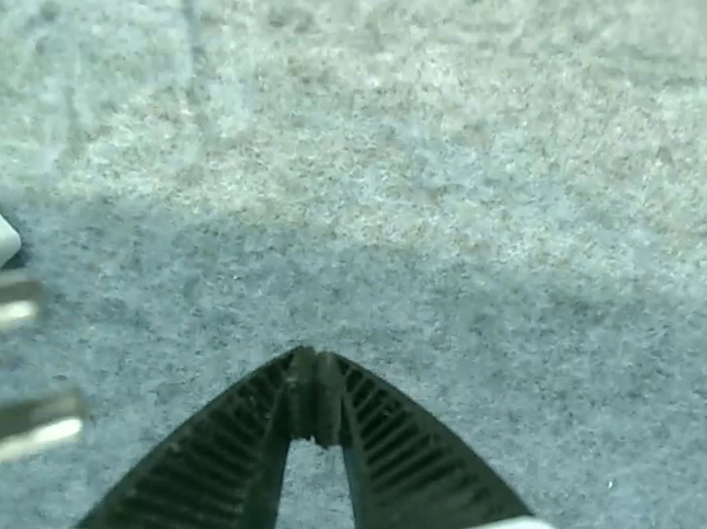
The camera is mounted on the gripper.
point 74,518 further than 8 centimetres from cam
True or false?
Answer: True.
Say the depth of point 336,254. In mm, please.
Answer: 168 millimetres.
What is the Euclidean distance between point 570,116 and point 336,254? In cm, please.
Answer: 7.8 centimetres.
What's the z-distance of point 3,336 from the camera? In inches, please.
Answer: 6.7 inches.
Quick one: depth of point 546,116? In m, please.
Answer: 0.163 metres.
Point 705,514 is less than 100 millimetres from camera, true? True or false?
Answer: False.
